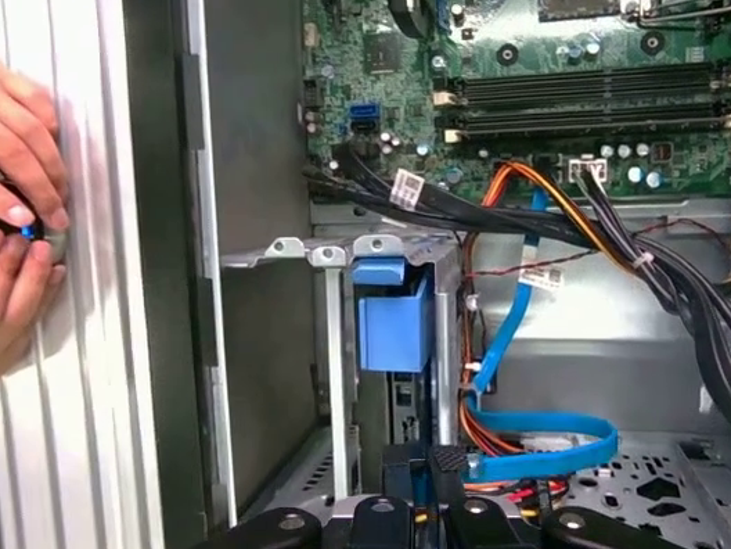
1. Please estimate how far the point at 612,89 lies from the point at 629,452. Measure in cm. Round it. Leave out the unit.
21
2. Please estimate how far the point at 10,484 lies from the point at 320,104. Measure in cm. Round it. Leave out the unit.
40
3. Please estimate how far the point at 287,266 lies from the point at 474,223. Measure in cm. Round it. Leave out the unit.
11
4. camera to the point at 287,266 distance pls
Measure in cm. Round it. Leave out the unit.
31
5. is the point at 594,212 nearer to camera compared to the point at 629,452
yep
